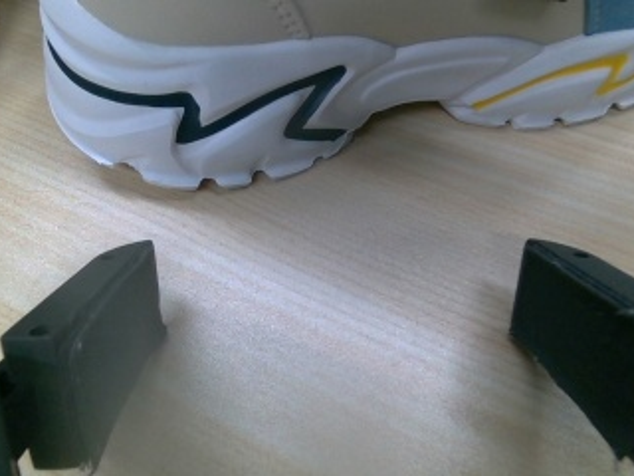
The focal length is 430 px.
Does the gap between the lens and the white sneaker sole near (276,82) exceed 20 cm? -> No.
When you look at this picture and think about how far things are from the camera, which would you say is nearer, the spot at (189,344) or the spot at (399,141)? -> The spot at (189,344).
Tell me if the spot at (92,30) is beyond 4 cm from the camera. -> Yes.
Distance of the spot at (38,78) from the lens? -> 13.7 cm.
